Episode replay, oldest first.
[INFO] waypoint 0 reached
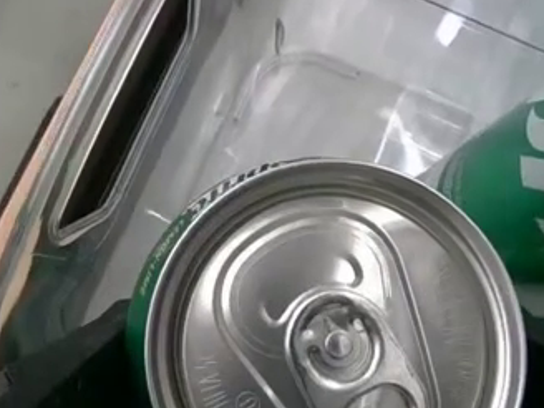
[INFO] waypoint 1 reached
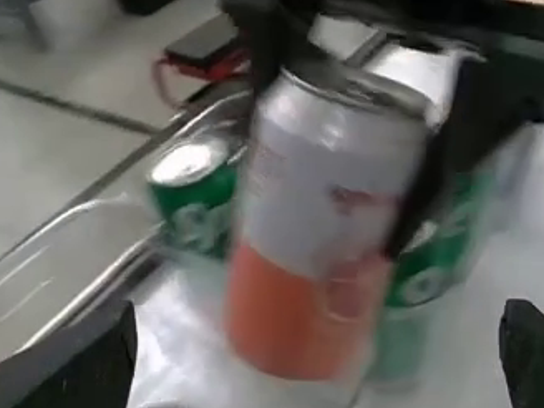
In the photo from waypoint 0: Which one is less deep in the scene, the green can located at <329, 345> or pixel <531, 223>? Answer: green can located at <329, 345>
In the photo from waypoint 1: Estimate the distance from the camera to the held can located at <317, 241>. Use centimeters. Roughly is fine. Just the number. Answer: 19
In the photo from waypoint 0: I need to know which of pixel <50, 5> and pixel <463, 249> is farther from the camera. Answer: pixel <50, 5>
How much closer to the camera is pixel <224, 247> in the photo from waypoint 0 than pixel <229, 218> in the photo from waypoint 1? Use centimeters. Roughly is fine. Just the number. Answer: 31
